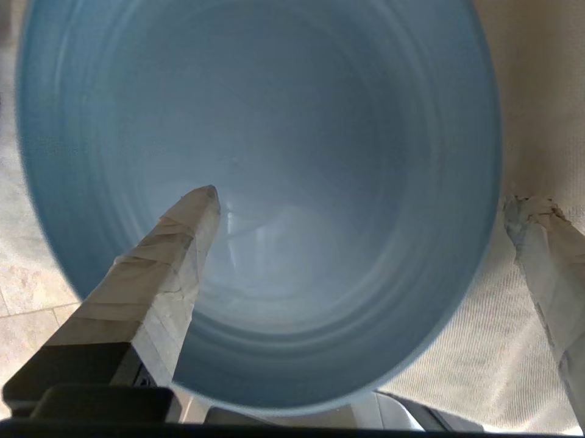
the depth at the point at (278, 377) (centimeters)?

about 14.7 centimeters

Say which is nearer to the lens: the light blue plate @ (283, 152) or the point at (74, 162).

the light blue plate @ (283, 152)

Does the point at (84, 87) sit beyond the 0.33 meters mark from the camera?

no

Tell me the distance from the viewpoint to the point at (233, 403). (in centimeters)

about 14.4 centimeters

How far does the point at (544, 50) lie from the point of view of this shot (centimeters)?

about 9.8 centimeters

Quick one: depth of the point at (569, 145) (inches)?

about 3.9 inches

